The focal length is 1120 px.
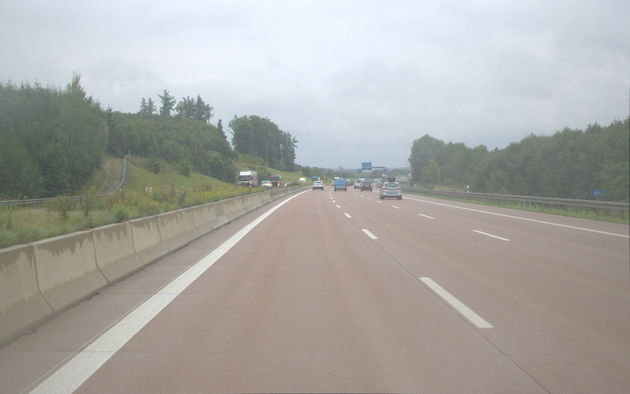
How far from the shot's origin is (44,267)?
12.1m

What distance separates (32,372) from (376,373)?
272 cm

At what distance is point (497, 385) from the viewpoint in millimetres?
8495

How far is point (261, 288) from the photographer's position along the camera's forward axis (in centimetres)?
1587

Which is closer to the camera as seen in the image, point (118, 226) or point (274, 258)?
point (118, 226)

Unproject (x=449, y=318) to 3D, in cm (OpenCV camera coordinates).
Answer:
(152, 139, 1259)

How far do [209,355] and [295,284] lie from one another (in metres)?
6.67

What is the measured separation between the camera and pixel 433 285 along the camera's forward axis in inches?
649

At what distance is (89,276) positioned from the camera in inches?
565

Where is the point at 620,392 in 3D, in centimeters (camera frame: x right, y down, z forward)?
(228, 146, 832)

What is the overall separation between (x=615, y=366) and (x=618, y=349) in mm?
991

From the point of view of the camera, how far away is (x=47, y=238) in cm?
1314

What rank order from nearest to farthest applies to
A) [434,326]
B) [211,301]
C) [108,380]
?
[108,380] → [434,326] → [211,301]

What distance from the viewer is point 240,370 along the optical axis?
29.6 feet

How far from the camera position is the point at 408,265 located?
66.1ft

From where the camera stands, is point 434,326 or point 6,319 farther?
point 434,326

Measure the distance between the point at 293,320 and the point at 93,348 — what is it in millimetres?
2863

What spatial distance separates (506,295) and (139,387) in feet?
26.3

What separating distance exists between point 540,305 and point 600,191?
39646 millimetres

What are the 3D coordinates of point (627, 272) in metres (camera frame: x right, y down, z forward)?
(5.43, 1.35, 19.41)

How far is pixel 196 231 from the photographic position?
27.1 m

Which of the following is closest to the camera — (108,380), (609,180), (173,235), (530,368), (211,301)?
(108,380)

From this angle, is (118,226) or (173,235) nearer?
(118,226)
